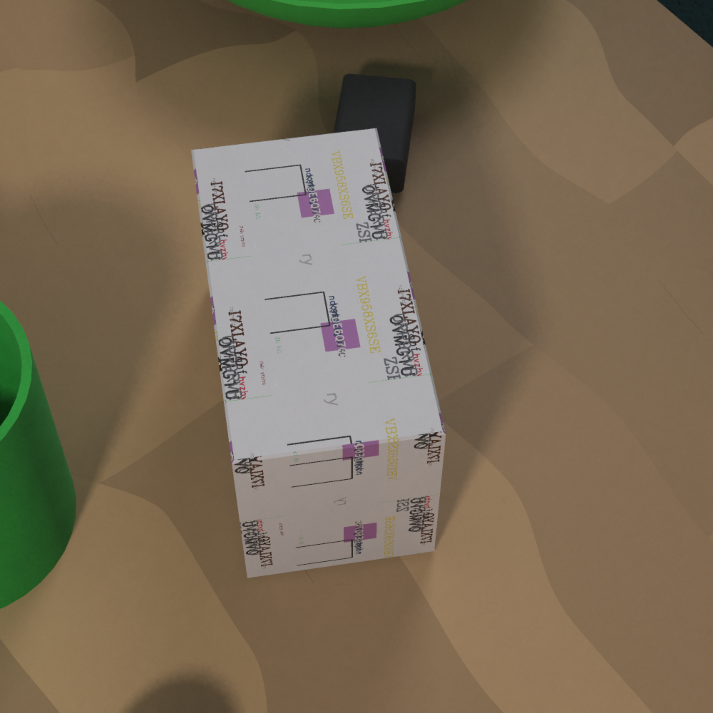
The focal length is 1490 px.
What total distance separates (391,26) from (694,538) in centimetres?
26.4

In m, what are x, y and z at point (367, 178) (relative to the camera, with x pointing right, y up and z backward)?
(0.004, 0.058, -0.488)

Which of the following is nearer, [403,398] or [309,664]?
[403,398]

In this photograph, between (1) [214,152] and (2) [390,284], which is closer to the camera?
(2) [390,284]

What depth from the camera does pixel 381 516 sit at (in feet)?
1.54

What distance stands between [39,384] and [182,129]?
0.612 ft

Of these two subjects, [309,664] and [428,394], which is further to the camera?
[309,664]

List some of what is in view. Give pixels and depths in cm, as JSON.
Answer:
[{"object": "box", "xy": [319, 353], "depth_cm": 44.9}]

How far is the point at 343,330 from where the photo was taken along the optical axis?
45.4 centimetres

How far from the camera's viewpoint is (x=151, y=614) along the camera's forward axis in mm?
484

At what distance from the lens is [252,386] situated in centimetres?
44.2

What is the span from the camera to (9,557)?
46.5cm

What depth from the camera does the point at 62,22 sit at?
638 mm

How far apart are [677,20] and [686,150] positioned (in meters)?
0.07

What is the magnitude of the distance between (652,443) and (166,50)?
267 millimetres

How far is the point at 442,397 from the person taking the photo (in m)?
0.53

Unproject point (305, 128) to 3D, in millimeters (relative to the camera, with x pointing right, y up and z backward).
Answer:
(-21, 93, -604)

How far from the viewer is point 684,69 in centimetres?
62.3
